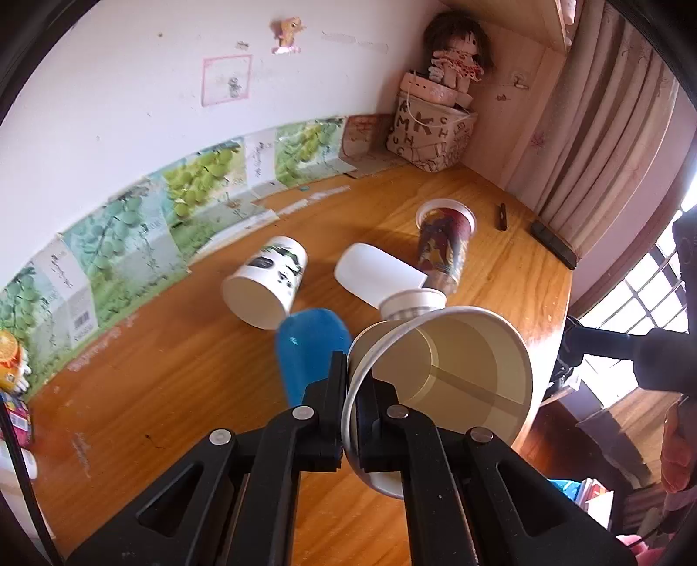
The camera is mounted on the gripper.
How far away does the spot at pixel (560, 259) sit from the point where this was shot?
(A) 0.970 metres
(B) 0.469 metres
B
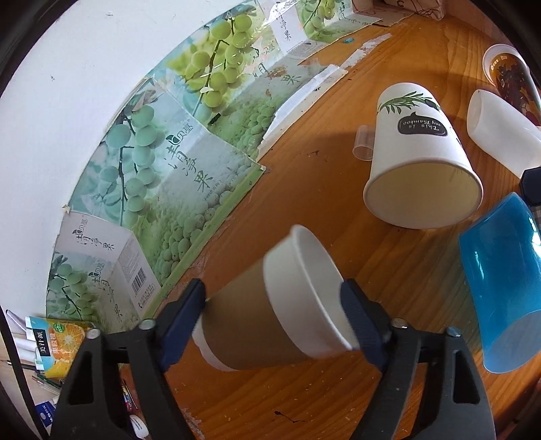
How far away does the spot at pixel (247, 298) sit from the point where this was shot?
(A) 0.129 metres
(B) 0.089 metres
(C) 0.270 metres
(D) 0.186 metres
B
